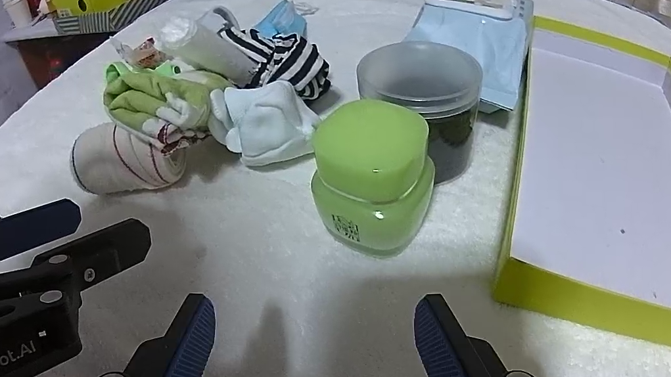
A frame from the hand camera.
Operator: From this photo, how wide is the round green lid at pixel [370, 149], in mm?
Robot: about 49 mm
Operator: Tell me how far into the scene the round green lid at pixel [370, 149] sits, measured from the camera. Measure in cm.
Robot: about 16.6 cm
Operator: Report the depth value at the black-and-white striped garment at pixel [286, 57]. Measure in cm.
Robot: about 23.5 cm
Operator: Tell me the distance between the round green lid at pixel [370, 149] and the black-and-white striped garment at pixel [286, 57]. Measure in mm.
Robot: about 103 mm
